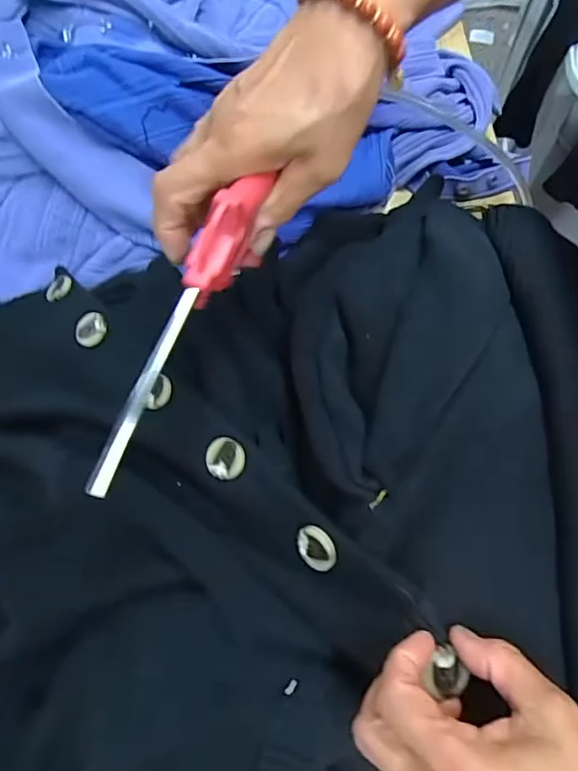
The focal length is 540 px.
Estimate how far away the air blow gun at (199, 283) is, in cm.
25.1
